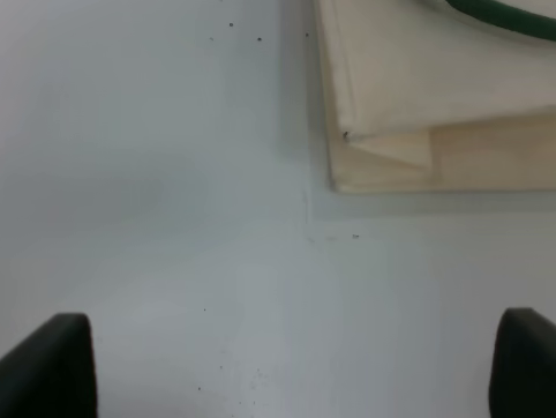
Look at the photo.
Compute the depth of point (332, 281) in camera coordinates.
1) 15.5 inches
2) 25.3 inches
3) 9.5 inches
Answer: 1
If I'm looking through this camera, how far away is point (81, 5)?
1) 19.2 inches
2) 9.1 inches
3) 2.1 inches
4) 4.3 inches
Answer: 1
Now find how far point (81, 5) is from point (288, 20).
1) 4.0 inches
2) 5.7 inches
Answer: 2
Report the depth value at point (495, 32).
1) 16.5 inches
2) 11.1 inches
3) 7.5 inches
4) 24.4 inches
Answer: 1
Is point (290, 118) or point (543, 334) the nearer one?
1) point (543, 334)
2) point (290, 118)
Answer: 1
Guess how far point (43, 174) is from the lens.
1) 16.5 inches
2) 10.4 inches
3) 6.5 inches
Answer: 1
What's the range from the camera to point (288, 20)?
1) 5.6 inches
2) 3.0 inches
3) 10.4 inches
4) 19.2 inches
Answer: 4
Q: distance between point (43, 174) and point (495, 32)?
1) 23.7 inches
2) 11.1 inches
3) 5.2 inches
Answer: 2
